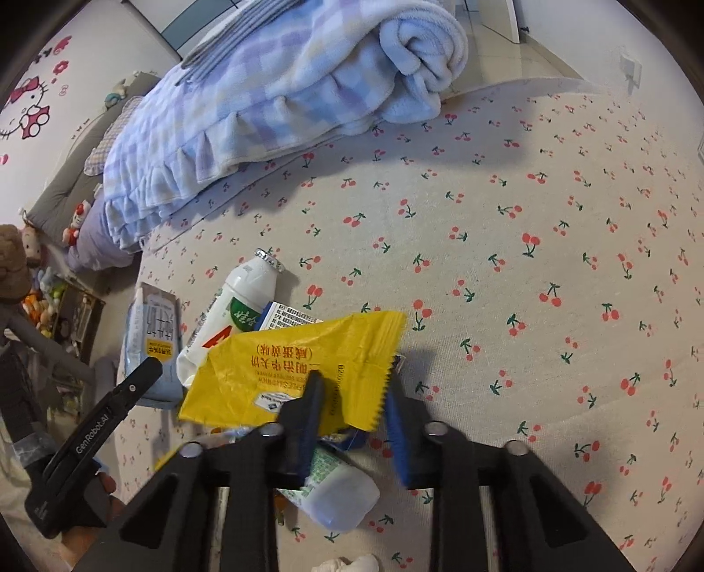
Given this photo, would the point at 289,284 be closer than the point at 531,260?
No

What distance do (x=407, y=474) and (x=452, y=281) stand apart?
118mm

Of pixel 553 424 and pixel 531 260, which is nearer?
pixel 553 424

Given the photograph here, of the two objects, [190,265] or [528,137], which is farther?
[190,265]

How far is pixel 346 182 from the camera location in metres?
0.218

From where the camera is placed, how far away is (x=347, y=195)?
0.695 ft

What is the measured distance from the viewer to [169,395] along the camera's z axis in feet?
0.601

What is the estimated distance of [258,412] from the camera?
0.125 metres

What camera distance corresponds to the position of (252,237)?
0.778 ft

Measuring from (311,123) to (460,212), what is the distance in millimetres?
146

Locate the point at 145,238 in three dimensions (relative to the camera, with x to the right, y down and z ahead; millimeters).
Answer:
(-345, -117, 339)

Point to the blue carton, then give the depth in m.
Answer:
[150, 335], 0.191 m

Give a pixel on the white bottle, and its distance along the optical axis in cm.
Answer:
(238,304), 17.1 cm

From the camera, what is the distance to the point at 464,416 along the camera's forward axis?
126 mm

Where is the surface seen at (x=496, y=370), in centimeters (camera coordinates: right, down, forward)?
(7.6, 3.2, 12.8)

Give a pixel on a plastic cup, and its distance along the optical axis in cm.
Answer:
(335, 493), 10.4 cm

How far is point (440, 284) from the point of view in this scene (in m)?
0.156

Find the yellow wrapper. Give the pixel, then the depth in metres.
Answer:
(286,365), 0.132 metres

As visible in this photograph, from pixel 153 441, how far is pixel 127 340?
0.112 metres

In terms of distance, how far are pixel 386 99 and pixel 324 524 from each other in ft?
0.942

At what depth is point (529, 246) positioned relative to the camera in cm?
14.2
